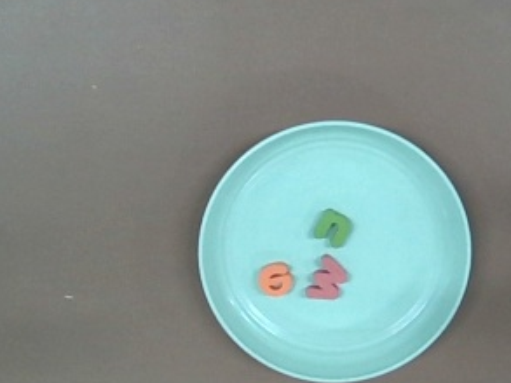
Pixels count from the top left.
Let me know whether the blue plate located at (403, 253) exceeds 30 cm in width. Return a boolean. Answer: False
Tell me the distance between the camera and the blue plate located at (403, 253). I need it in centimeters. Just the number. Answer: 51.0
